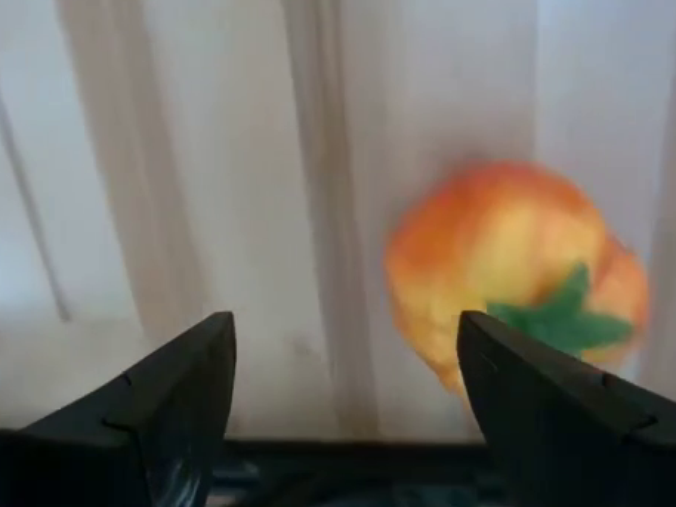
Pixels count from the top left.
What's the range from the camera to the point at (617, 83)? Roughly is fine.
Depth: 17 cm.

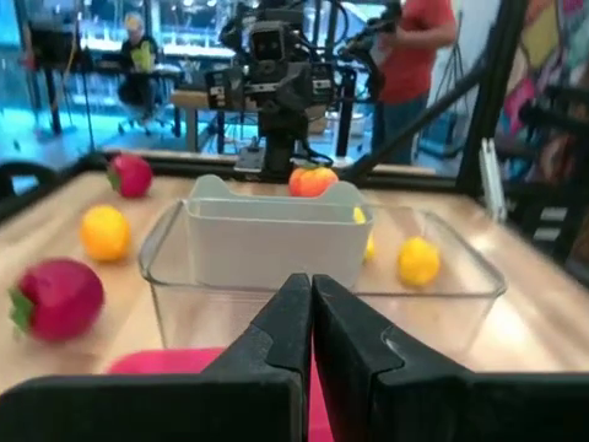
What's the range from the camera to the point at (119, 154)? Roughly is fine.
Depth: 78 cm.

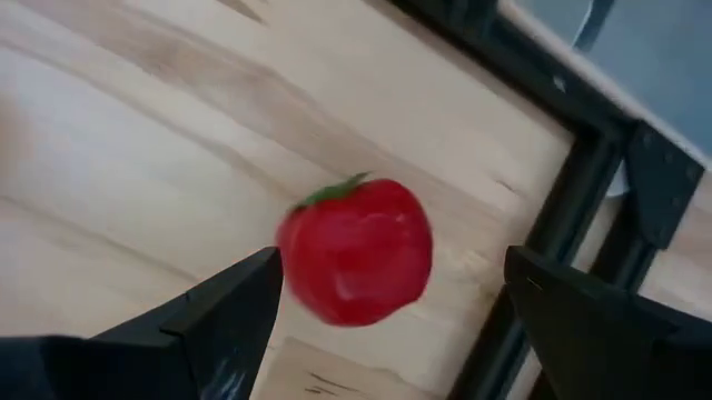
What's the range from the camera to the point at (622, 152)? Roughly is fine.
Depth: 22 cm.

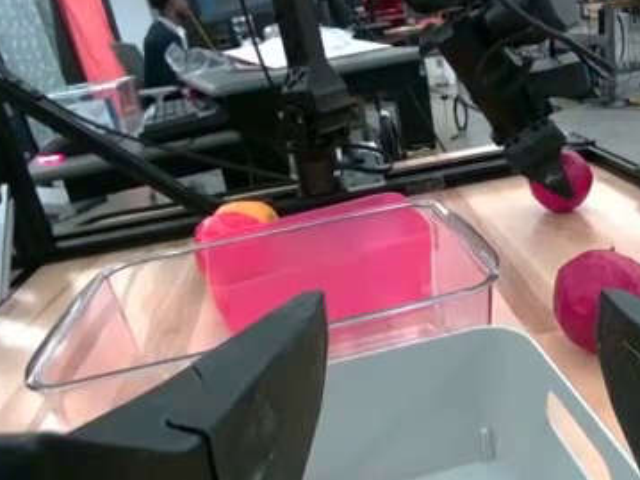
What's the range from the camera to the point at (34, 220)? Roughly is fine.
Depth: 76 cm.

